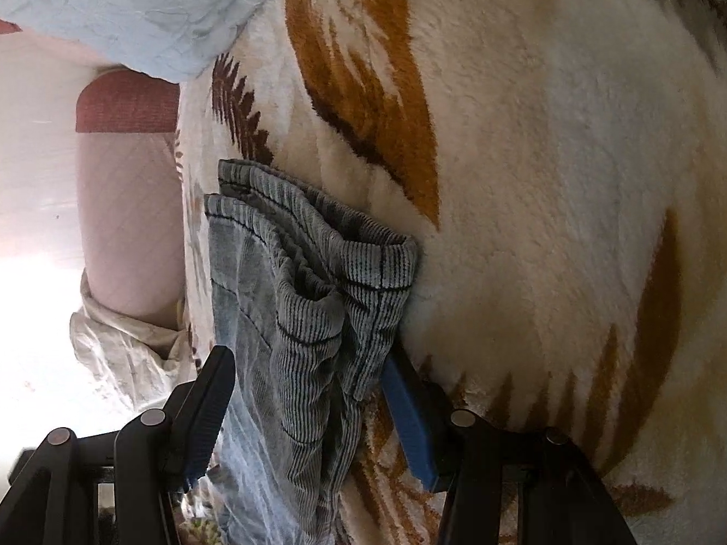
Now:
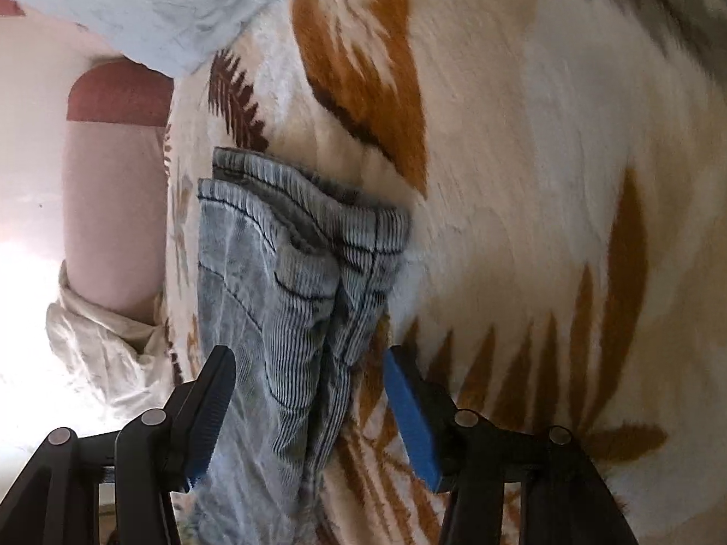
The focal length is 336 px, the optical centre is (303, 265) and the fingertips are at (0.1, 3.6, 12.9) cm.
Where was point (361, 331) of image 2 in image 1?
[370, 369]
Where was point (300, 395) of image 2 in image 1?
[309, 432]
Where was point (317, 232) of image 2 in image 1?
[322, 263]
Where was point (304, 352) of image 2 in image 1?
[310, 393]
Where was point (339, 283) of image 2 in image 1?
[345, 319]
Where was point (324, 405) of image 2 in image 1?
[337, 434]
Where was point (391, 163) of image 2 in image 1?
[399, 187]
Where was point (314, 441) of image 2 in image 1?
[328, 467]
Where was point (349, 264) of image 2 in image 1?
[354, 301]
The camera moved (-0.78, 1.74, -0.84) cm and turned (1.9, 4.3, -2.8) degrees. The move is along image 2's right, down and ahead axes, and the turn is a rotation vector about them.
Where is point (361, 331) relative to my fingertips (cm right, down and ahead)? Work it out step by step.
Same point in image 1: (370, 369)
Lens distortion: small
With the camera's turn undone = (370, 369) rotated by (-1.9, -4.3, 2.8) degrees = (339, 383)
Parallax in y = 383 − 331 = 52 px
Pixels from centre = 383 − 265 = 118 px
Depth = (focal length × move down − pixels from centre × move ahead) ÷ parallax = (336 × 1.74 − 118 × (-0.84)) ÷ 52 = (584.64 − (-99.12)) ÷ 52 = 683.76 ÷ 52 = 13.1 cm
Right of the camera = (x − centre x) × depth ÷ focal length = (361 − 303) × 13.1 ÷ 336 = 2.3 cm
Down from the camera = (y − centre y) × depth ÷ focal length = (331 − 265) × 13.1 ÷ 336 = 2.6 cm
Offset = (right, down, depth) − fingertips = (2.3, 2.6, 13.1) − (0.1, 3.6, 12.9) = (2.2, -1.0, 0.2) cm
Between the fingers? maybe
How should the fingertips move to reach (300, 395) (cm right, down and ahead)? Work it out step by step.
Same point in image 1: (309, 432)
Lens distortion: too large to triangulate
Depth by eye ≈ 13.3 cm
Right of the camera ≈ -0.1 cm
Down from the camera ≈ 5.4 cm
Offset = (right, down, depth) − fingertips = (-0.1, 5.4, 13.3) − (0.1, 3.6, 12.9) = (-0.2, 1.8, 0.4) cm
Between the fingers? no
